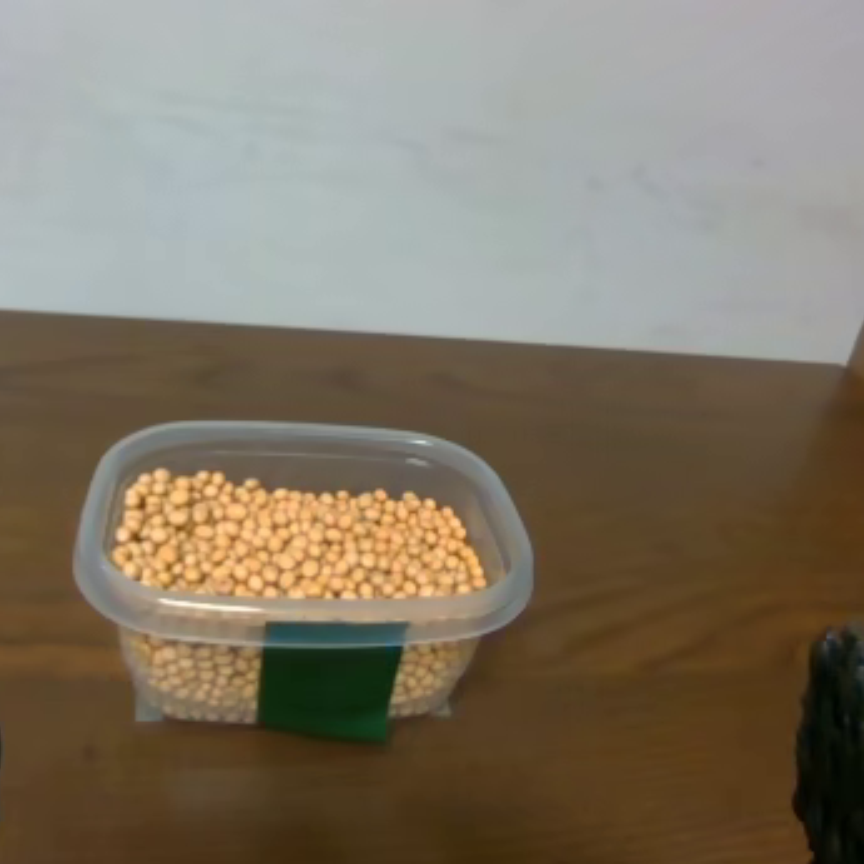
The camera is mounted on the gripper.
Taken left-right from the claw, the tub located at (304,577) is located 1 in left.
The tub located at (304,577) has a depth from the camera of 12 in.
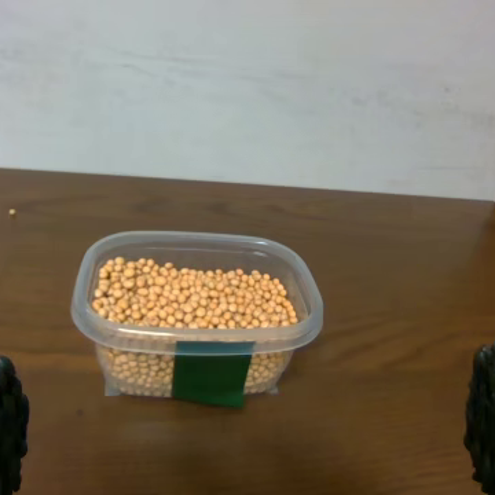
The plain green sticker located at (212,374) has a depth from the camera of 11 in.
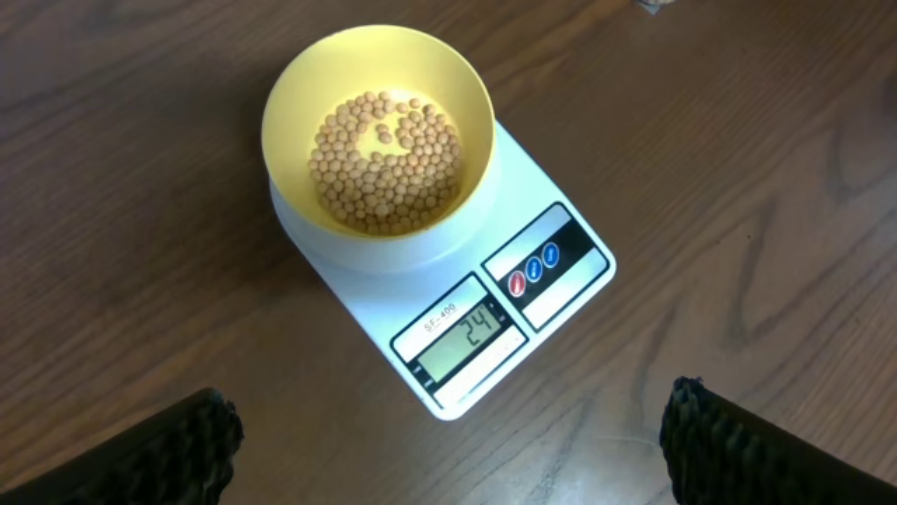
The white scale located at (562,267) has a depth from the camera of 11 in.
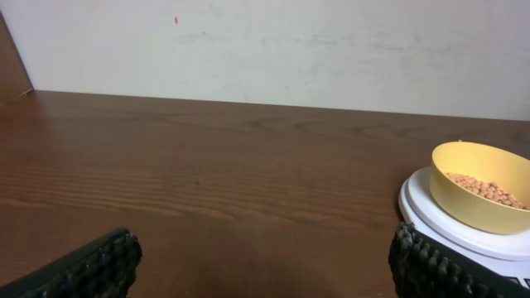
The bowl located at (480,186) has a depth from the camera of 13 in.
